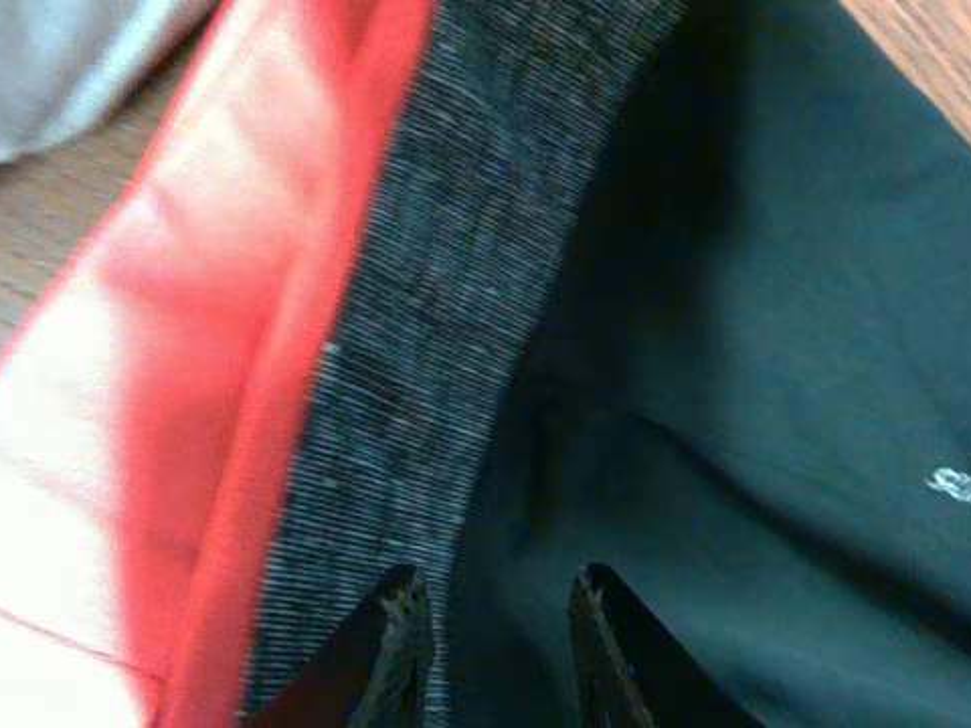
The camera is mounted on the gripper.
Horizontal alignment with the black garment at 824,417 requires moving which way, left or right?
Answer:
right
How far in front of the tool tip does the black garment at 824,417 sit along the gripper's pointing direction, ignoring sideways offset?
Answer:
~3.4 inches
